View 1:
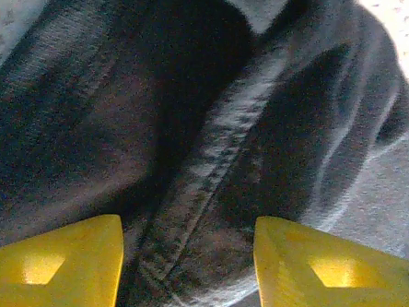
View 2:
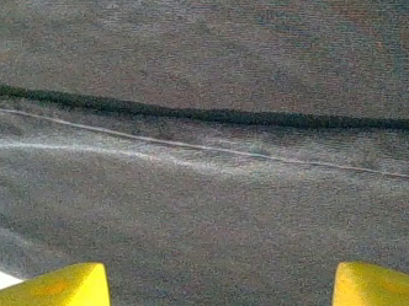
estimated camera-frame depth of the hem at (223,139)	0.19 metres
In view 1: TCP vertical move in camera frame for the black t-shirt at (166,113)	Up
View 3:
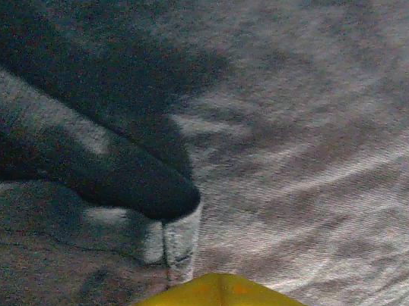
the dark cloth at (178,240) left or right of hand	Left
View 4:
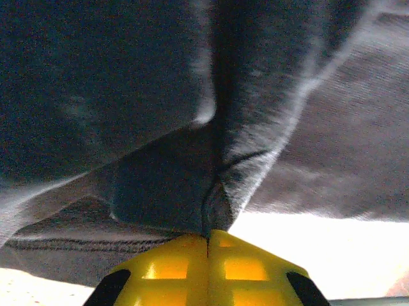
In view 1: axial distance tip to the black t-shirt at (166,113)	0.03 metres
